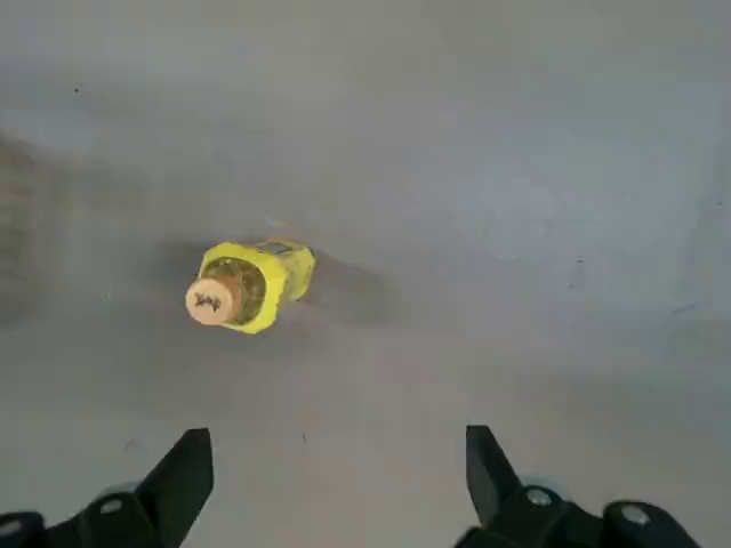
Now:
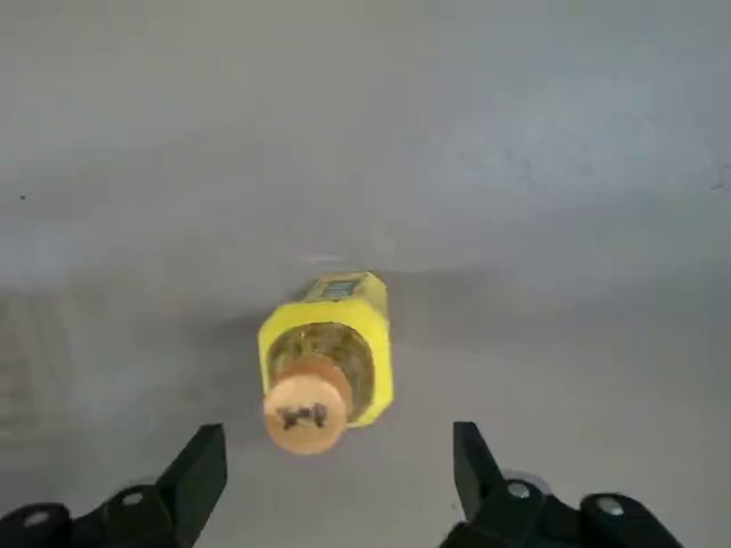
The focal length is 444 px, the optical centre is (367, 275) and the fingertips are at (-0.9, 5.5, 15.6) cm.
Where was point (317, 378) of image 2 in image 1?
[224, 286]
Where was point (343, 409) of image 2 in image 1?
[229, 309]
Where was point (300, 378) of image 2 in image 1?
[216, 282]
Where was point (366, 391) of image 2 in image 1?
[252, 310]
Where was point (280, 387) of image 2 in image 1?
[203, 282]
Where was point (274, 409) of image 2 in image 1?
[194, 292]
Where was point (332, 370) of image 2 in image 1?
[236, 287]
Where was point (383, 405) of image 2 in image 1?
[261, 327]
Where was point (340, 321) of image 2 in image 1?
[256, 264]
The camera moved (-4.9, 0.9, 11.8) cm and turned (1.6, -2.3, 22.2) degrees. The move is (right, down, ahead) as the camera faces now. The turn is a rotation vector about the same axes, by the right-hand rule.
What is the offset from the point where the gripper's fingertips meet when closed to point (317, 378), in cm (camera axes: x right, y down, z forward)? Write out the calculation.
In image 1: (224, 286)
Lens distortion: small
Corrected for the turn = (224, 286) rotated by (-1.6, 2.3, -22.2) degrees = (260, 347)
Shift in x = 260 − 317 = -57 px
Pixels from centre = 260 − 367 = -107 px
Depth = (focal length × move right − pixels from centre × move ahead) ÷ shift = (444 × (-4.9) − (-107) × 11.8) ÷ (-57) = (-2175.6 − (-1262.6)) ÷ (-57) = -913 ÷ (-57) = 16.0 cm
Right of the camera = (x − centre x) × depth ÷ focal length = (317 − 367) × 16.0 ÷ 444 = -1.8 cm
Down from the camera = (y − centre y) × depth ÷ focal length = (378 − 275) × 16.0 ÷ 444 = 3.7 cm
Offset = (right, down, depth) − fingertips = (-1.8, 3.7, 16.0) − (-0.9, 5.5, 15.6) = (-0.9, -1.8, 0.4) cm
Between the fingers? maybe
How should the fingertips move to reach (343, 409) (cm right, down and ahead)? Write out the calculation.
In image 1: (229, 309)
Lens distortion: small
Corrected for the turn = (229, 309) rotated by (-1.6, 2.3, -22.2) degrees = (273, 367)
Shift in x = 273 − 343 = -70 px
Pixels from centre = 273 − 367 = -94 px
Depth = (focal length × move right − pixels from centre × move ahead) ÷ shift = (444 × (-4.9) − (-94) × 11.8) ÷ (-70) = (-2175.6 − (-1109.2)) ÷ (-70) = -1066.4 ÷ (-70) = 15.2 cm
Right of the camera = (x − centre x) × depth ÷ focal length = (343 − 367) × 15.2 ÷ 444 = -0.8 cm
Down from the camera = (y − centre y) × depth ÷ focal length = (409 − 275) × 15.2 ÷ 444 = 4.6 cm
Offset = (right, down, depth) − fingertips = (-0.8, 4.6, 15.2) − (-0.9, 5.5, 15.6) = (0.1, -0.9, -0.4) cm
Between the fingers? yes
